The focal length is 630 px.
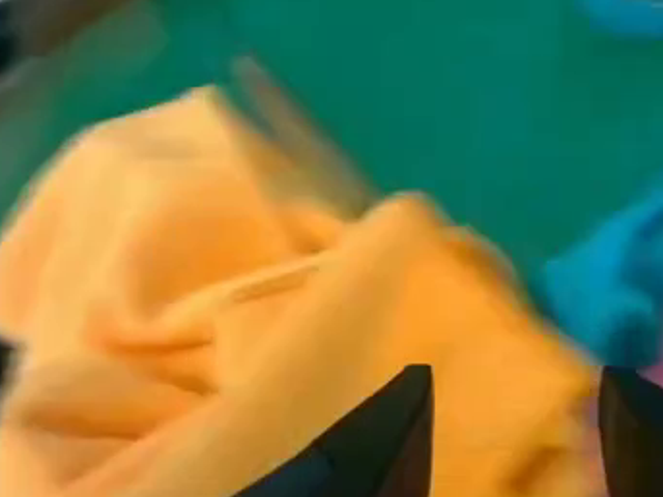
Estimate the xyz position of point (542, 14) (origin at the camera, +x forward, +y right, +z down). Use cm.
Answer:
(28.4, 9.8, -10.9)

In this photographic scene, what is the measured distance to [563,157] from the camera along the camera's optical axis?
10.56 inches

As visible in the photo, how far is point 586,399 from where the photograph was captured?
0.626 ft

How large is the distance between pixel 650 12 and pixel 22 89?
0.937 ft

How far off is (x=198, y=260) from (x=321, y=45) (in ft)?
0.422

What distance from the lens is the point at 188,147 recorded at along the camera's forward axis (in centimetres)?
23.6

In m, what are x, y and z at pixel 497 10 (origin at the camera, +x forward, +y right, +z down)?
(0.288, 0.078, -0.111)

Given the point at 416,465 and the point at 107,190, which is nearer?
the point at 416,465

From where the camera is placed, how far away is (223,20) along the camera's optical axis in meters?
0.311

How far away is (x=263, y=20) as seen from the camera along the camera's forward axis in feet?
1.009

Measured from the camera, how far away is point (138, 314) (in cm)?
22.2

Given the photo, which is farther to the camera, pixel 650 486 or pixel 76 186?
pixel 76 186

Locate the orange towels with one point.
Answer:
(221, 414)

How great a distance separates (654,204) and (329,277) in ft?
0.480

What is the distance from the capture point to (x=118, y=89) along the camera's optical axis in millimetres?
313

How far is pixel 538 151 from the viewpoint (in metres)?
0.271

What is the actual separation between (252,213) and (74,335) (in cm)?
7.2

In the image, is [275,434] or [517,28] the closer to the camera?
[275,434]
